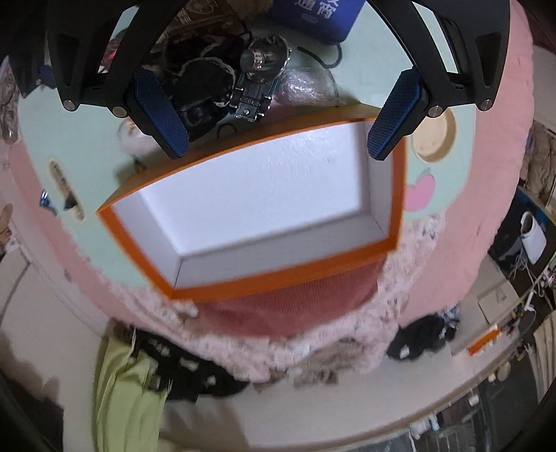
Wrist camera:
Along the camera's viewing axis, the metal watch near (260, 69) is 0.127 m out.
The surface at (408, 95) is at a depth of 0.064 m.
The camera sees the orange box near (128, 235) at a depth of 0.167 m.
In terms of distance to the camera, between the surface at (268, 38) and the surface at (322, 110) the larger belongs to the surface at (322, 110).
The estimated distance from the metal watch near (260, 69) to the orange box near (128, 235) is 0.184 m.
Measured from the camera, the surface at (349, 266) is 0.196 m away.
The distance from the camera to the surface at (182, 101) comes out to 0.124 m.
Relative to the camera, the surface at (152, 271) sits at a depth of 0.192 m.
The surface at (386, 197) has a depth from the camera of 0.186 m.
